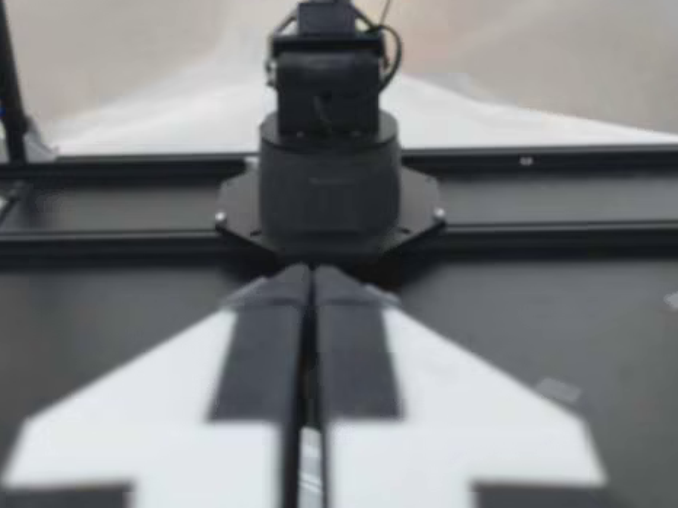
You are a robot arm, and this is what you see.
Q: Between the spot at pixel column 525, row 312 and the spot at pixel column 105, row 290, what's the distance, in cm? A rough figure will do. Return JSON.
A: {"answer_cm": 32}
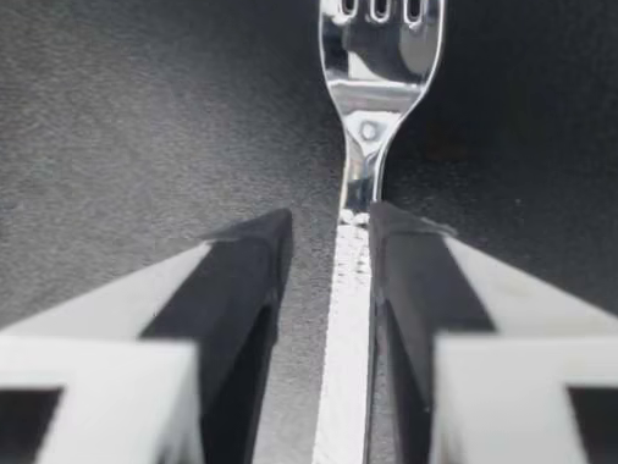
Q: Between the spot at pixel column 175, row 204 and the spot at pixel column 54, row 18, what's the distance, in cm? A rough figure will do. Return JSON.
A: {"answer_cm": 5}
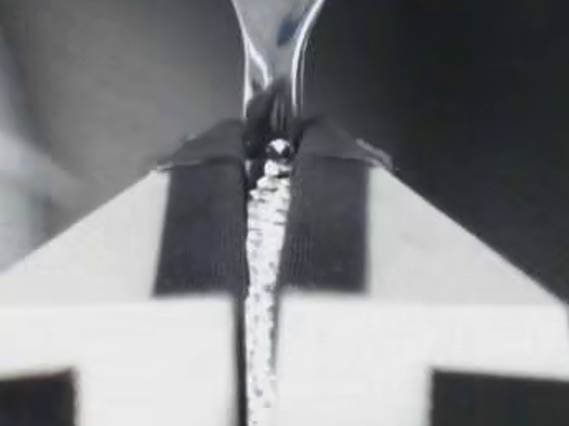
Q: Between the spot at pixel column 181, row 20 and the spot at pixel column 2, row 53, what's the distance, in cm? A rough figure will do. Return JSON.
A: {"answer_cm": 4}
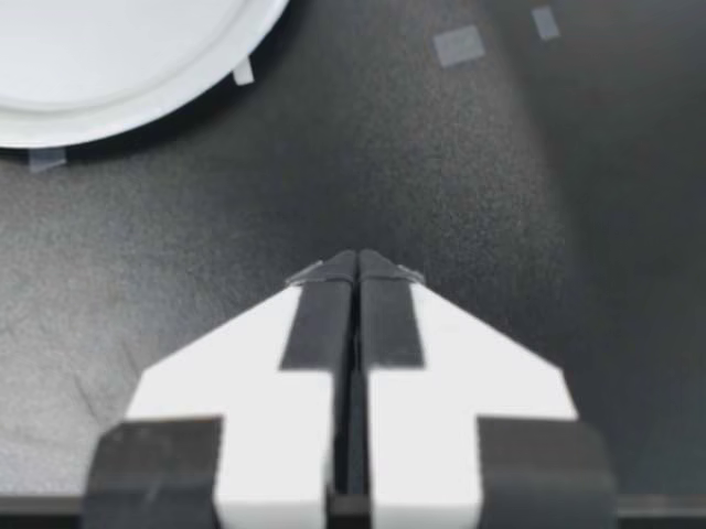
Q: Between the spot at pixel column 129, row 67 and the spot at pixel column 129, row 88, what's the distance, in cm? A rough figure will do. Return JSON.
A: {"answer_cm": 1}
